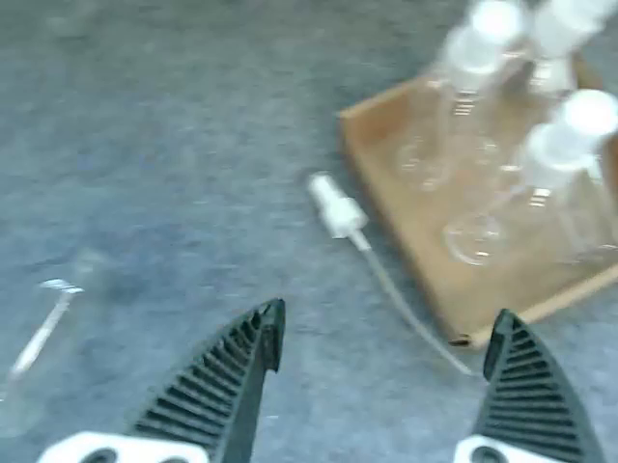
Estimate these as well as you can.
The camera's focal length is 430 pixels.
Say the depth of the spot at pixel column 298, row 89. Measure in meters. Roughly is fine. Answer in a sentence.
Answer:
The range from the camera to the spot at pixel column 298, row 89 is 0.32 m.
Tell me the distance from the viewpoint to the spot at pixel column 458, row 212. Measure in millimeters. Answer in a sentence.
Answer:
Seen from the camera, the spot at pixel column 458, row 212 lies at a depth of 285 mm.
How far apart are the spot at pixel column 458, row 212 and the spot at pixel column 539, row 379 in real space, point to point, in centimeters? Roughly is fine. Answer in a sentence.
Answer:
The distance from the spot at pixel column 458, row 212 to the spot at pixel column 539, row 379 is 20 cm.
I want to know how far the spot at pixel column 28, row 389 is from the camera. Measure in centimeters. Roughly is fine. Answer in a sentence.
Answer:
From where the picture was taken, the spot at pixel column 28, row 389 is about 27 cm away.
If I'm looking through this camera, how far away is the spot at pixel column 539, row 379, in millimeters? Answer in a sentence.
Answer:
In camera coordinates, the spot at pixel column 539, row 379 has a depth of 93 mm.
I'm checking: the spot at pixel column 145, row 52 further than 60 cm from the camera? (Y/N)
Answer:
N
